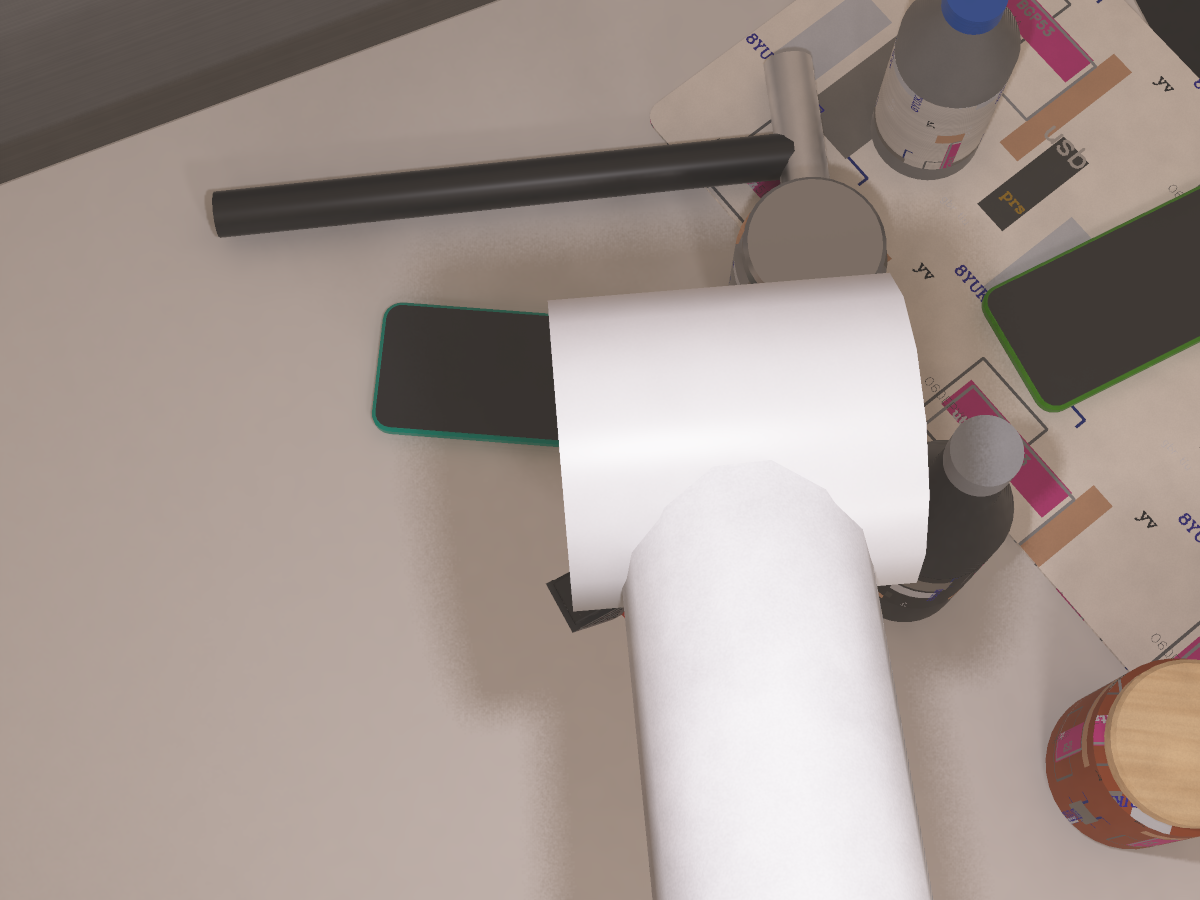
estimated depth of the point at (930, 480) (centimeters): 81.5
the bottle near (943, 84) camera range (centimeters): 94.2
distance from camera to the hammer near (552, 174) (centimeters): 102.2
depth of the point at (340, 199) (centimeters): 101.9
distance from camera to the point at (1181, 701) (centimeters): 85.0
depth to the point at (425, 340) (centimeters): 101.9
